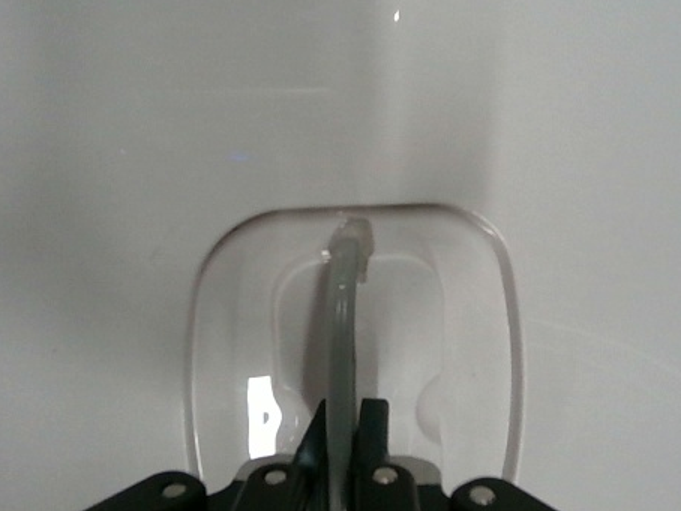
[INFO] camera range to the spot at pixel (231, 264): 15.6 cm
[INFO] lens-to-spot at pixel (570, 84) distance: 14.8 cm
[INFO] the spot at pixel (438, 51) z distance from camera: 14.5 cm
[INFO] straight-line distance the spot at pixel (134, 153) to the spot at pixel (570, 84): 11.4 cm
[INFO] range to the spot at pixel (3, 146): 14.4 cm
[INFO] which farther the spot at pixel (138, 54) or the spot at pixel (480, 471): the spot at pixel (480, 471)
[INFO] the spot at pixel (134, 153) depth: 14.8 cm
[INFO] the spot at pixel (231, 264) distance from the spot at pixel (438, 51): 7.7 cm
